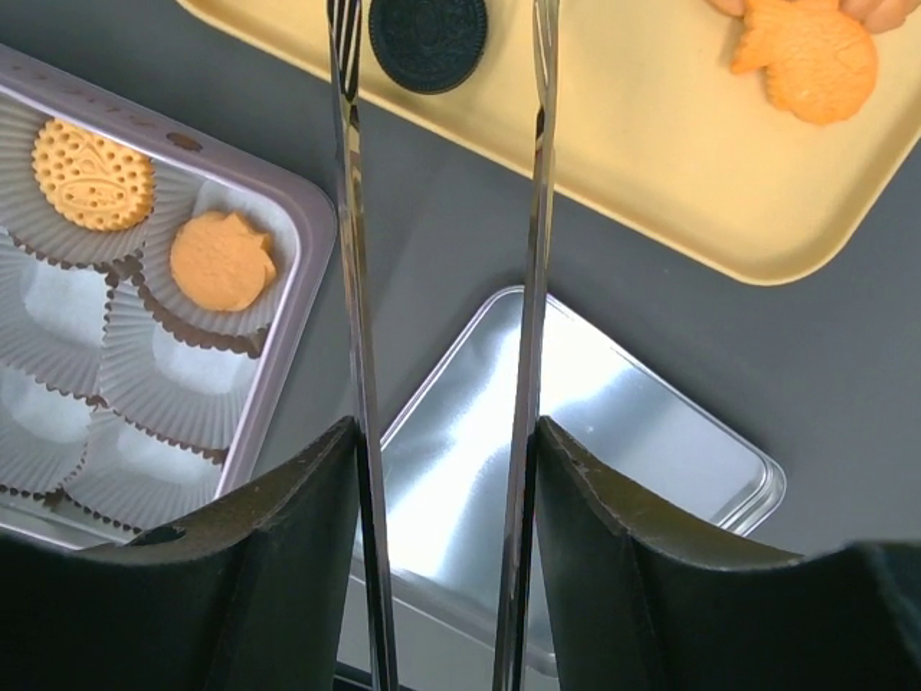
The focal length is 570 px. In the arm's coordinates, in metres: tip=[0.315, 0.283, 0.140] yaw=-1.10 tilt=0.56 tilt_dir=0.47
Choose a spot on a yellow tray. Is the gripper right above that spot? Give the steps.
Yellow tray: at (672, 144)
Going straight down, the gripper lands at: (450, 313)
Error right in the picture ~ 0.093 m
Error up in the picture ~ 0.077 m
Picture right, in the arm's axes = (cos(yaw), sin(yaw)) = (cos(-1.10), sin(-1.10)) = (0.454, -0.891)
Picture up, in the arm's axes = (-sin(yaw), cos(yaw)) = (0.891, 0.454)
Move = error right * picture right + error up * picture up = 0.093 * (0.454, -0.891) + 0.077 * (0.891, 0.454) = (0.111, -0.048) m
New position = tip + move = (0.315, 0.283) + (0.111, -0.048) = (0.426, 0.235) m
Distance to move = sqrt(0.111**2 + (-0.048)**2) = 0.121 m
Lined up (within 0.02 m)? 0.121 >= 0.02, so no
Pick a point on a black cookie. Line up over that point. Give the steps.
Black cookie: at (426, 42)
Going straight down, the gripper lands at: (450, 313)
Error right in the picture ~ -0.009 m
Error up in the picture ~ 0.111 m
Picture right, in the arm's axes = (cos(yaw), sin(yaw)) = (cos(-1.10), sin(-1.10)) = (0.454, -0.891)
Picture up, in the arm's axes = (-sin(yaw), cos(yaw)) = (0.891, 0.454)
Move = error right * picture right + error up * picture up = -0.009 * (0.454, -0.891) + 0.111 * (0.891, 0.454) = (0.095, 0.058) m
New position = tip + move = (0.315, 0.283) + (0.095, 0.058) = (0.410, 0.341) m
Distance to move = sqrt(0.095**2 + 0.058**2) = 0.111 m
Lined up to begin with (within 0.02 m)? 0.111 >= 0.02, so no
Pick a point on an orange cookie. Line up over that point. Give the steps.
Orange cookie: at (816, 53)
Going straight down, the gripper lands at: (450, 313)
Error right in the picture ~ 0.137 m
Error up in the picture ~ 0.109 m
Picture right, in the arm's axes = (cos(yaw), sin(yaw)) = (cos(-1.10), sin(-1.10)) = (0.454, -0.891)
Picture up, in the arm's axes = (-sin(yaw), cos(yaw)) = (0.891, 0.454)
Move = error right * picture right + error up * picture up = 0.137 * (0.454, -0.891) + 0.109 * (0.891, 0.454) = (0.159, -0.073) m
New position = tip + move = (0.315, 0.283) + (0.159, -0.073) = (0.474, 0.210) m
Distance to move = sqrt(0.159**2 + (-0.073)**2) = 0.175 m
Lined up to begin with (within 0.02 m)? 0.175 >= 0.02, so no
